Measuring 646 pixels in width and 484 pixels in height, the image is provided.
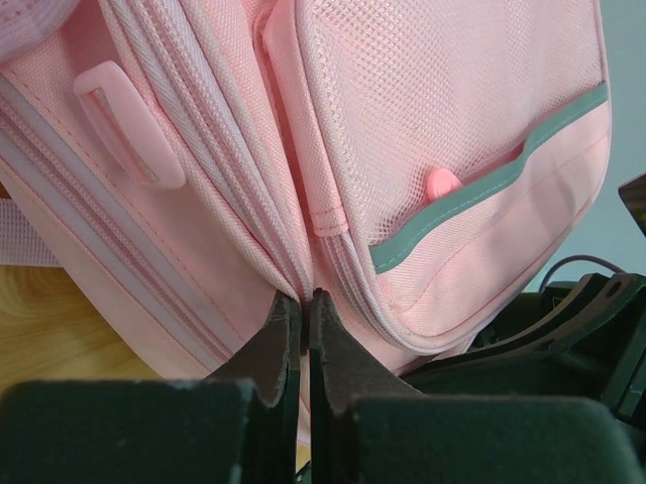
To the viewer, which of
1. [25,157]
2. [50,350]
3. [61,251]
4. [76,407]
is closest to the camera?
[76,407]

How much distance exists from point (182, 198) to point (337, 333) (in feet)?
0.187

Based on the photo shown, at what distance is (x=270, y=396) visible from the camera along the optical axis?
66mm

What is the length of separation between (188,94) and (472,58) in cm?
10.9

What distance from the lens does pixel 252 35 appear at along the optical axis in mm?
109

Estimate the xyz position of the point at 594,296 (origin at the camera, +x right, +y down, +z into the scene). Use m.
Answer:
(0.117, 0.024, 0.190)

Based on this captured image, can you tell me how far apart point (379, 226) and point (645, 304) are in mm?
101

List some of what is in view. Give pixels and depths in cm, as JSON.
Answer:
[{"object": "bag", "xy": [438, 121], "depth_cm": 15.1}]

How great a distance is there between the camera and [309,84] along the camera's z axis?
113 mm

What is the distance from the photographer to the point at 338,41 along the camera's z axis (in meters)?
0.118

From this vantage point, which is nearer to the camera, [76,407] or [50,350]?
[76,407]

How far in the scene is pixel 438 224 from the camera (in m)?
0.156

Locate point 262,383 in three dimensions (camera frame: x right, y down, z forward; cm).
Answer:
(-1.0, 2.4, 7.3)

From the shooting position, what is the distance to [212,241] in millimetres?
126

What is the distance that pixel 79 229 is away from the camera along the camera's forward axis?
13.0cm

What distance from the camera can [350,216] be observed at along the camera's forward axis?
0.124 metres

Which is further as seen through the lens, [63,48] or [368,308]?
[368,308]

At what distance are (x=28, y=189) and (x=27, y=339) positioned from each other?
7.2 cm
